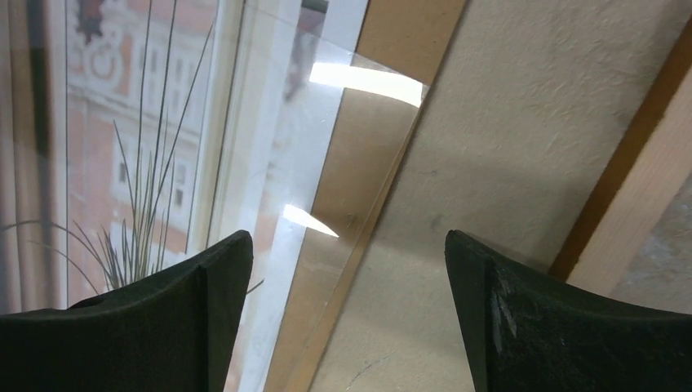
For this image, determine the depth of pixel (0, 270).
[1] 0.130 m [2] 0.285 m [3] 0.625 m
[2] 0.285 m
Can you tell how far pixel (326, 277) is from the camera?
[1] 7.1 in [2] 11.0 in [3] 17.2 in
[1] 7.1 in
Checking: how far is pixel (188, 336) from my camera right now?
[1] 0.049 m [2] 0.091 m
[2] 0.091 m
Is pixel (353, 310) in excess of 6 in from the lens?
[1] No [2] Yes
[2] Yes
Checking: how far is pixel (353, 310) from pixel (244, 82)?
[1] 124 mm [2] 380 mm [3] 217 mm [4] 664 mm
[1] 124 mm
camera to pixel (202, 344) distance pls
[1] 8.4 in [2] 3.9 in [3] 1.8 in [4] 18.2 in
[2] 3.9 in
